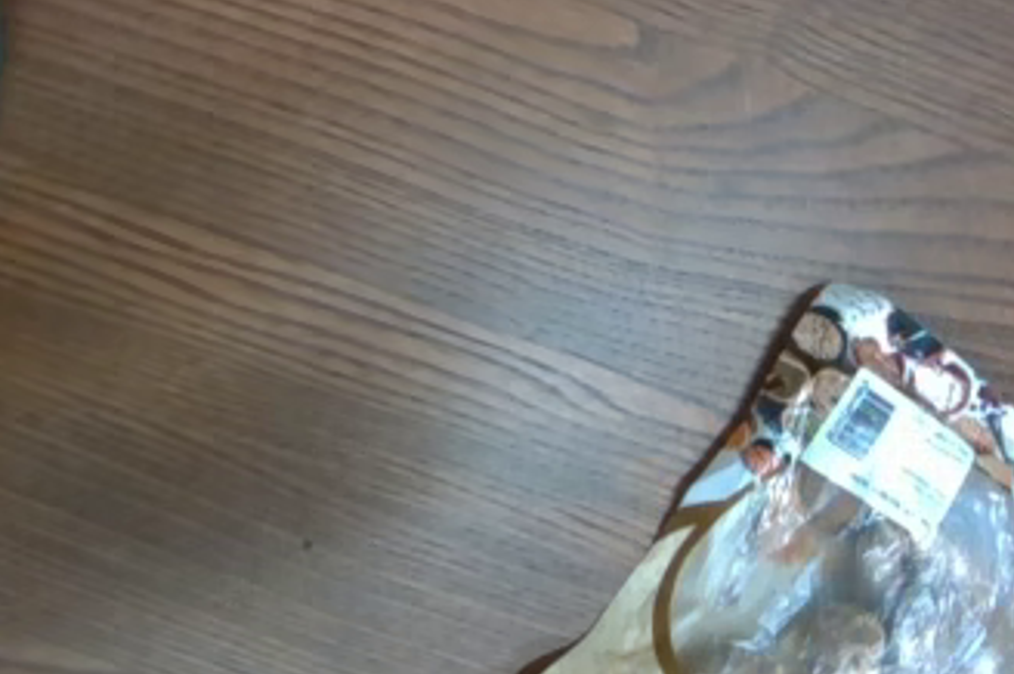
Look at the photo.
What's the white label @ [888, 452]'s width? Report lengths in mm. 50 mm.
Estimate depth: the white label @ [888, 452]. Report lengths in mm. 348 mm.
